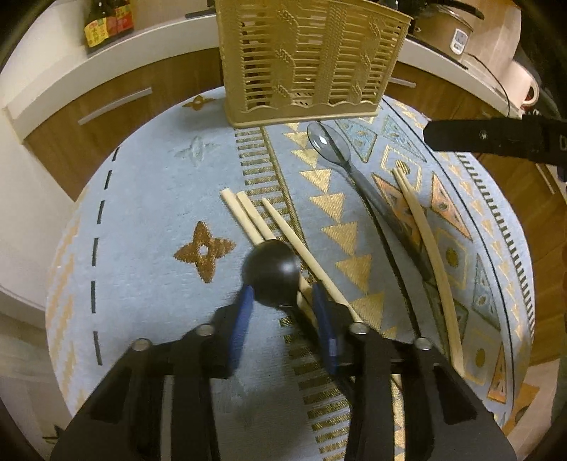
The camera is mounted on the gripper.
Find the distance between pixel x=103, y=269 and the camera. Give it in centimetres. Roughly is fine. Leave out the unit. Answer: 13
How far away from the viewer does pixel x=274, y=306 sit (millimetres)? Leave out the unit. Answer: 126
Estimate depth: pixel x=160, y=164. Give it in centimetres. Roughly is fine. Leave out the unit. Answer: 17
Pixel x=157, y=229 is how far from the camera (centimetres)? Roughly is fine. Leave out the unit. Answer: 15
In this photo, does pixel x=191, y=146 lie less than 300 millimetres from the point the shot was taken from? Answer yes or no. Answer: Yes.
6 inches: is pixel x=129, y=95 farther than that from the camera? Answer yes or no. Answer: Yes.
